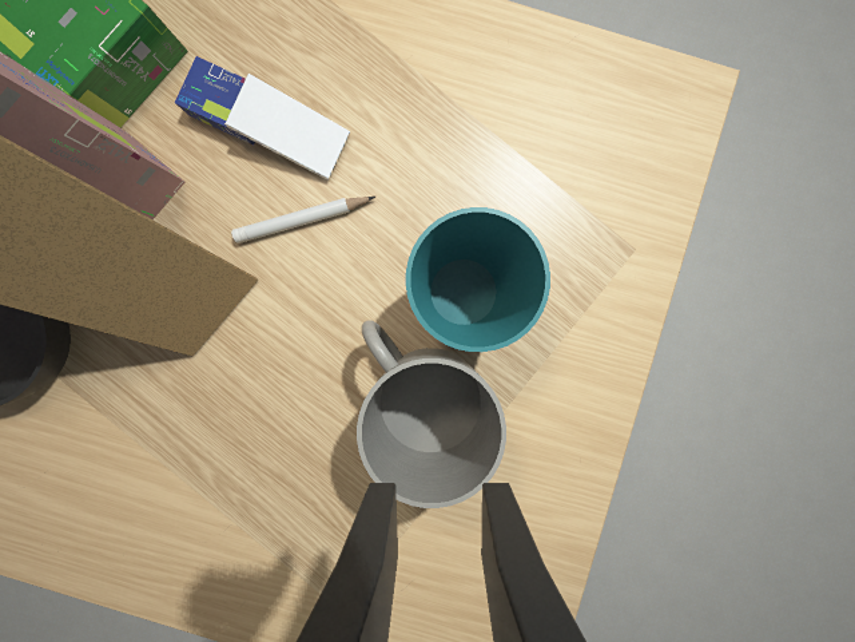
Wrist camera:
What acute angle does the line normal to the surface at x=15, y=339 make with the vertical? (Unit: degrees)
0°

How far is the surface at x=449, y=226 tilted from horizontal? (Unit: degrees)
82°

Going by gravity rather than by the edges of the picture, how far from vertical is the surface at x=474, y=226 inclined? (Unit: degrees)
8°

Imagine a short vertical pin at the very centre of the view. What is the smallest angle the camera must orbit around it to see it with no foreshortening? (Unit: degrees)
90°

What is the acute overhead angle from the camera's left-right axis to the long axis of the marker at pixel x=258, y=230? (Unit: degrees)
16°

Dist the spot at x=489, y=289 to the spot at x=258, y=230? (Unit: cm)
19.6 centimetres

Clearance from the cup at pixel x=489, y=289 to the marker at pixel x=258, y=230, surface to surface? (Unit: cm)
7.6 centimetres

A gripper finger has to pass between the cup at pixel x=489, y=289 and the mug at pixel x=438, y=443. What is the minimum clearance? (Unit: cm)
0.8 centimetres

